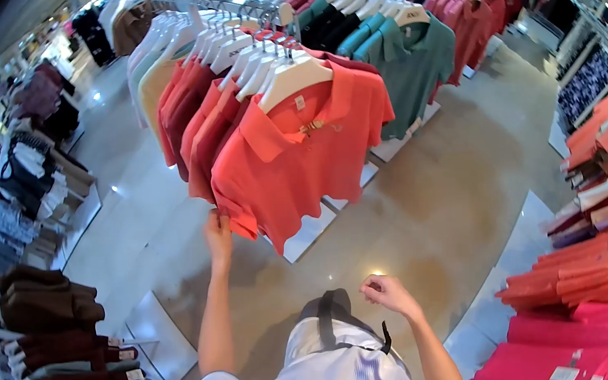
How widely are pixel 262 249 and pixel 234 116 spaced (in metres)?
1.184

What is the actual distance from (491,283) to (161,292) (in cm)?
233.4

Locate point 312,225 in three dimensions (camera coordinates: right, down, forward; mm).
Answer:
(55, 222, 1601)

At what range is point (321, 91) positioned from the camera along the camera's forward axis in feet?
1.498

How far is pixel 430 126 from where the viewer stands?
2048 mm

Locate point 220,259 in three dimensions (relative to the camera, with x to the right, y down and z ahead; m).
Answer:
(-0.164, 0.130, 0.459)

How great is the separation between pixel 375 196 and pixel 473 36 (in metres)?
1.176

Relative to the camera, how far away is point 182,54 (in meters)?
0.589

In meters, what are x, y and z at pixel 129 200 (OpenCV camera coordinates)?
(-1.645, 0.067, 1.967)

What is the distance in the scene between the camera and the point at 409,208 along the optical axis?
157.9 cm

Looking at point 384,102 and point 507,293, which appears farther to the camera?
point 507,293

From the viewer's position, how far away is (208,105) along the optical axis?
439mm

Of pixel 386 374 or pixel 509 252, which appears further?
pixel 509 252

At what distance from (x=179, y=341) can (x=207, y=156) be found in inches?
62.27

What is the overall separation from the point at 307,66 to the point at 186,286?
65.57 inches

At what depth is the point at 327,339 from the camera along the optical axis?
1.622 feet

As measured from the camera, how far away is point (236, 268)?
1.450 m

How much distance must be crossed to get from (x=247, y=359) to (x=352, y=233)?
1049 mm

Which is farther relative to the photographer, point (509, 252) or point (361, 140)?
point (509, 252)

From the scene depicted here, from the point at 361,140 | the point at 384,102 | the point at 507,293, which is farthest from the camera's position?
the point at 507,293

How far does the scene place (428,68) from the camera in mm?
701

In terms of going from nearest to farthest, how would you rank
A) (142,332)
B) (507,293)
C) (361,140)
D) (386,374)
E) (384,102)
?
(386,374)
(384,102)
(361,140)
(507,293)
(142,332)

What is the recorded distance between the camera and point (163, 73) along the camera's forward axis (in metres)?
0.590
